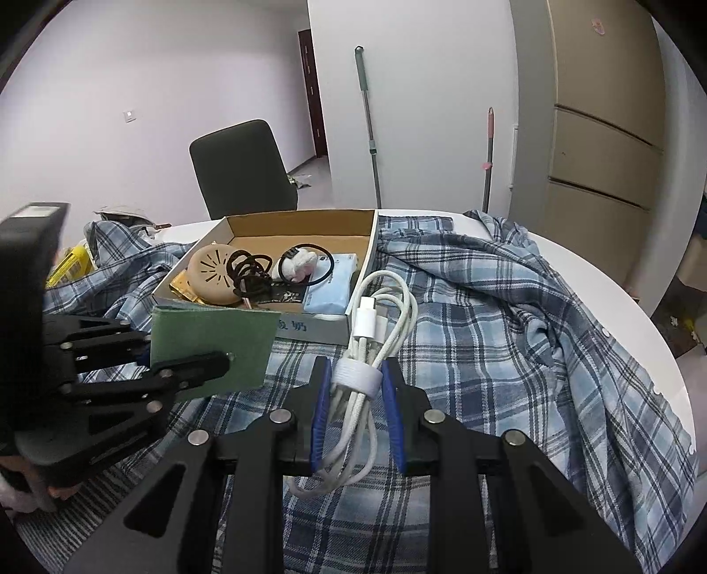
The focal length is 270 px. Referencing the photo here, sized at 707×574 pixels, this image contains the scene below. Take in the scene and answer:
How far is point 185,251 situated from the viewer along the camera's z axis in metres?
0.37

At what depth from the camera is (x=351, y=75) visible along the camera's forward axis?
0.97m

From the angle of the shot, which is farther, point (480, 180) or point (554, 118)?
point (480, 180)

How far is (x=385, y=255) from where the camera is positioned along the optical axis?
12.91 inches

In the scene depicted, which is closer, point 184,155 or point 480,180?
point 480,180

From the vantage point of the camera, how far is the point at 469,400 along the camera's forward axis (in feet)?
0.58

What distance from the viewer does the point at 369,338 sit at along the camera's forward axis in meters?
0.12

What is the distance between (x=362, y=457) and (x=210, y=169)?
1127 millimetres

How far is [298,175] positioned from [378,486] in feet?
11.81

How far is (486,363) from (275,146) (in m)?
1.13

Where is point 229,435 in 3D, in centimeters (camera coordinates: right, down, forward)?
(-3.9, 4.4, 7.1)

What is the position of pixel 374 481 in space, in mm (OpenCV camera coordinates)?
(14, 118, 143)

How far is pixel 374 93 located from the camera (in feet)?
3.32

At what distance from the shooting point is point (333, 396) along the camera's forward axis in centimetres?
11.2

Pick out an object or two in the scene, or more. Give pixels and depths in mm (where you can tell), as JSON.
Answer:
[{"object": "round white table", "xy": [618, 300]}, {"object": "black chair", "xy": [243, 172], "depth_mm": 964}, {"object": "coiled white charging cable", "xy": [380, 318]}, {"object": "blue-and-white plaid shirt", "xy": [508, 309], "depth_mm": 230}, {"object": "pouch", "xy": [212, 340], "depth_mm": 152}, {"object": "shallow cardboard box", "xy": [309, 329], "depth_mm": 223}]

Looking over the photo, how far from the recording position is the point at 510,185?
111.5 centimetres

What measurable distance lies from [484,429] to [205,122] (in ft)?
8.58

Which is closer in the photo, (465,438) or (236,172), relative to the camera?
(465,438)
